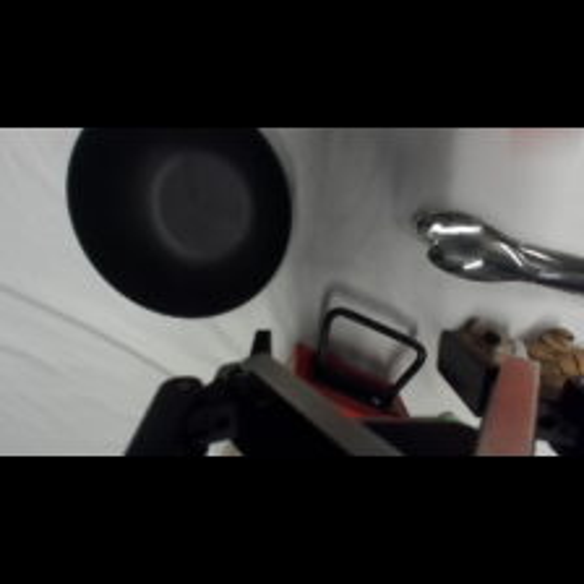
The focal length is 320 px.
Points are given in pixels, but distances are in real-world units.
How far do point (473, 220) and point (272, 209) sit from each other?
17.1 cm

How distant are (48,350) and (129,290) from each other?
0.183m

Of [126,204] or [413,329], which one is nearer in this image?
[126,204]

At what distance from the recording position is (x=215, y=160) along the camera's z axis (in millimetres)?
289

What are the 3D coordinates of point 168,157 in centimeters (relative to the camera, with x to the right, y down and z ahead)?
(-11.4, -12.7, 28.9)

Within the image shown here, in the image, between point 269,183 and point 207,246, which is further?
point 207,246

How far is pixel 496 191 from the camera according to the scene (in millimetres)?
284

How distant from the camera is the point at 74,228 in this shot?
9.89 inches

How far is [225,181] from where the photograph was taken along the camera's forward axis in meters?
0.294

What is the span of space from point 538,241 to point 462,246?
10.0 centimetres

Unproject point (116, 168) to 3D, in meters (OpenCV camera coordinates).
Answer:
(-0.152, -0.110, 0.270)

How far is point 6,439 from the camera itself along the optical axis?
16.20 inches

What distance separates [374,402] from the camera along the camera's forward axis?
0.948ft

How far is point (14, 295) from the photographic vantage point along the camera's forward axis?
34.4 cm

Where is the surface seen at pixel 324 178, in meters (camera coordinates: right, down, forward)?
(0.029, -0.108, 0.289)

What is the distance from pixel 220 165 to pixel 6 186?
21.4 centimetres

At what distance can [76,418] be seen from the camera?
0.394m

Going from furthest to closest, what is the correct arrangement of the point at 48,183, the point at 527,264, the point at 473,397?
1. the point at 48,183
2. the point at 527,264
3. the point at 473,397

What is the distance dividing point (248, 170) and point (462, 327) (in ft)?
0.867

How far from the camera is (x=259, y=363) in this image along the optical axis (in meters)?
0.106

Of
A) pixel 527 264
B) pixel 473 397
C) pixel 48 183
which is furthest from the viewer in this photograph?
pixel 48 183

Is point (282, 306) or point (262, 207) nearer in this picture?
point (262, 207)

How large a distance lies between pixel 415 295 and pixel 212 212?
218mm
